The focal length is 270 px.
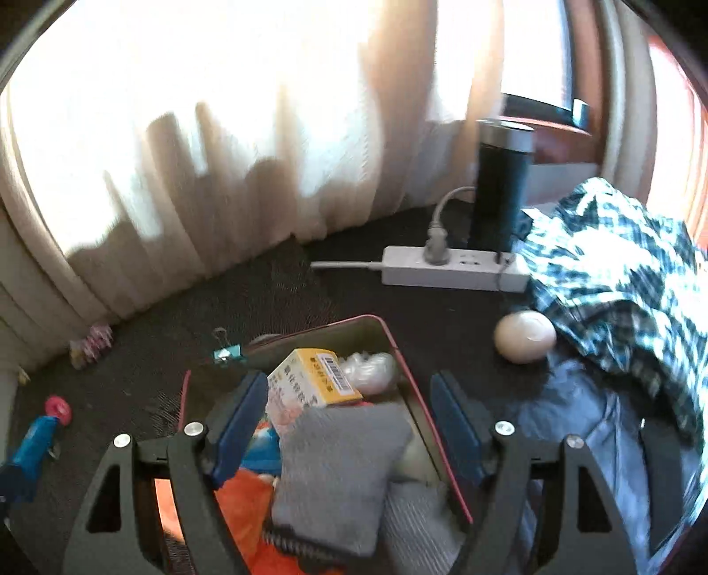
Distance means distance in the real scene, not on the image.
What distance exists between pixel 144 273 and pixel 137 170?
0.182m

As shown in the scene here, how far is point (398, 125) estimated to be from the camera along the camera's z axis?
0.972 ft

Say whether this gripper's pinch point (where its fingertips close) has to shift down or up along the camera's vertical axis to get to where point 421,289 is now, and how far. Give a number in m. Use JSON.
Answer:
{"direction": "up", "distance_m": 0.051}

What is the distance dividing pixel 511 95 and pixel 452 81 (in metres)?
0.360

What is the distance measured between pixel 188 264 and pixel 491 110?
538 millimetres

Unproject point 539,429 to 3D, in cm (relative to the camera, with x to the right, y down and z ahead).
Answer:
(16.6, 11.1, 17.5)

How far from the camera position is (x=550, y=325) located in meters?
0.214

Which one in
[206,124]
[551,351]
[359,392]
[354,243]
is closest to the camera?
[359,392]

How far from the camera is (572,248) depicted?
0.300 metres

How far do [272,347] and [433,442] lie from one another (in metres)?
0.144

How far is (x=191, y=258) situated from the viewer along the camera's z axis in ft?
1.137

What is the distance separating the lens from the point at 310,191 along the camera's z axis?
31.9 cm

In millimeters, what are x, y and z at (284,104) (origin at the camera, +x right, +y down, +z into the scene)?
(-71, -217, 235)

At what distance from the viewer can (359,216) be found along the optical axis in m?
0.391

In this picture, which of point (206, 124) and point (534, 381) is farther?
point (206, 124)

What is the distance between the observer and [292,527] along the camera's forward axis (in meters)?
0.093

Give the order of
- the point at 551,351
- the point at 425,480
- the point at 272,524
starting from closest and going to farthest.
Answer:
1. the point at 272,524
2. the point at 425,480
3. the point at 551,351

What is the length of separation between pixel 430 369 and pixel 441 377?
145mm

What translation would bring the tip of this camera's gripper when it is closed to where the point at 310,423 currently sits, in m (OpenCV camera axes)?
(-0.023, 0.031, 0.011)

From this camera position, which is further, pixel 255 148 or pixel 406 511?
pixel 255 148

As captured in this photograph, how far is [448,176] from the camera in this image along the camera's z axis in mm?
434

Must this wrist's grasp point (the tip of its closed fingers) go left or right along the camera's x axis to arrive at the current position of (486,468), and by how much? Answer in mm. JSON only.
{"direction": "right", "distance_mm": 38}

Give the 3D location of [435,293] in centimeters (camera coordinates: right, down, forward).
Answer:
(10.1, -0.9, 30.9)

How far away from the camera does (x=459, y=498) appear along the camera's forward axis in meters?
0.113

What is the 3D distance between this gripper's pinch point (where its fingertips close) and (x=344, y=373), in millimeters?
76

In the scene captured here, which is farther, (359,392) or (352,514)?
(359,392)
